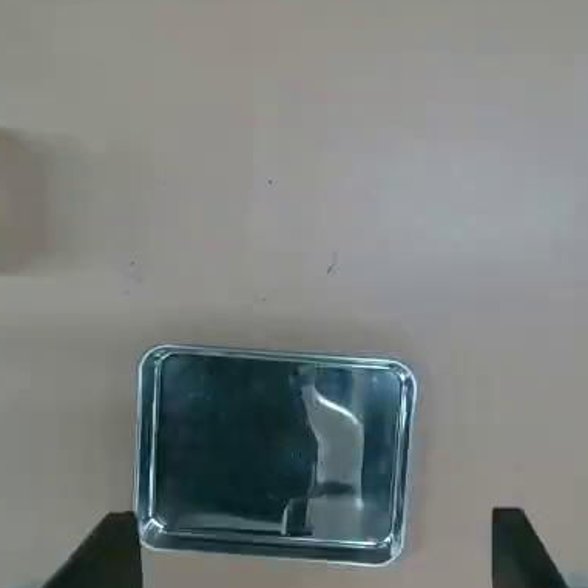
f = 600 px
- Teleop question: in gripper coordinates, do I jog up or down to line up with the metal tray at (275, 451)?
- down
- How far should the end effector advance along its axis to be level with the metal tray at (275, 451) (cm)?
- about 41.1 centimeters
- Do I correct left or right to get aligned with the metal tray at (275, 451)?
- left
